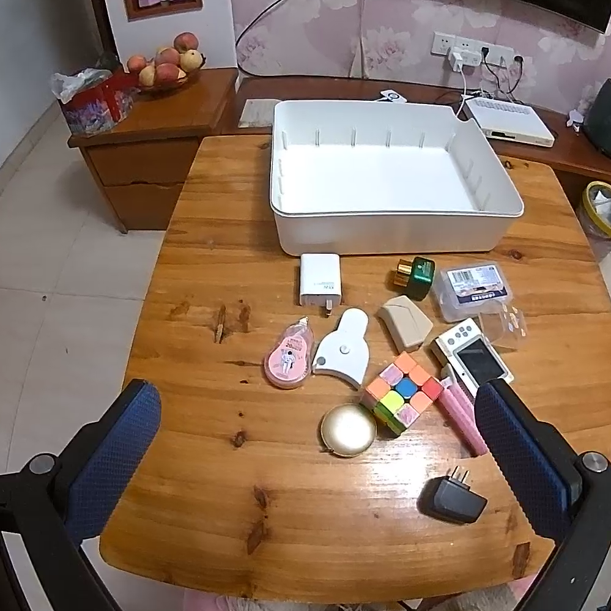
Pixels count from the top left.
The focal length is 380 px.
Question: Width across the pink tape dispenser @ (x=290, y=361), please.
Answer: 1.6 inches

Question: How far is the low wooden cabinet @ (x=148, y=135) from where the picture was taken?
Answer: 36.9 inches

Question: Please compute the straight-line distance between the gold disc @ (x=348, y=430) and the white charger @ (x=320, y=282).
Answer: 6.4 inches

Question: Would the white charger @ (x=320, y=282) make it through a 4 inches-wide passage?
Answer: yep

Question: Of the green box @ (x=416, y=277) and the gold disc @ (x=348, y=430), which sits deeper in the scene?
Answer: the green box

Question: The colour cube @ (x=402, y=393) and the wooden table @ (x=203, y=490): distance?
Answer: 8.3 inches

